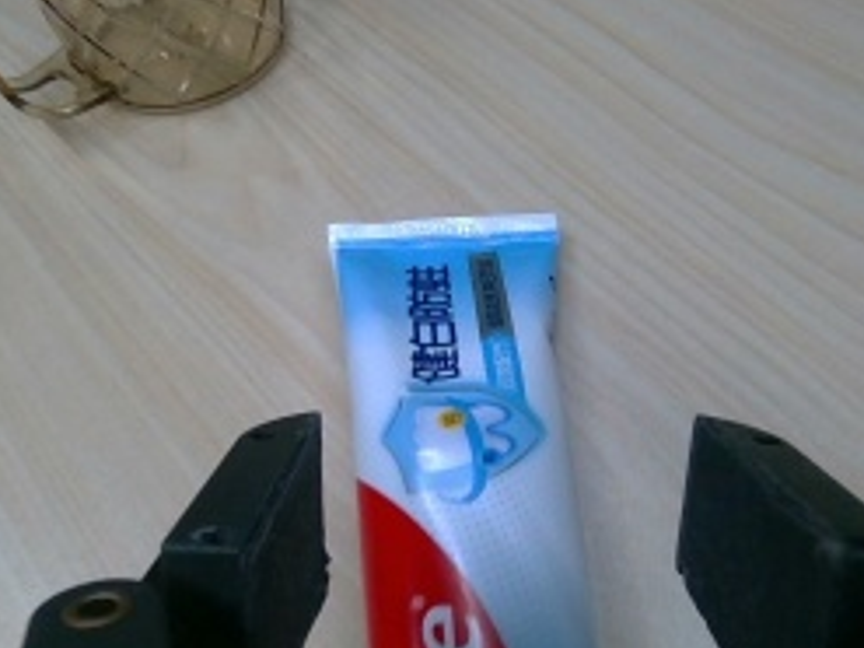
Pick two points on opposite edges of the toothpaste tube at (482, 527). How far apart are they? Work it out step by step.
True span ≈ 4.1 cm
Endpoints: (362, 538), (574, 520)
Span in pixels = √((574 - 362)² + (538 - 520)²) = 213 px
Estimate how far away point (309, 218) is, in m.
0.215
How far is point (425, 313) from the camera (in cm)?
17.0
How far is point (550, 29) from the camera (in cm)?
24.7
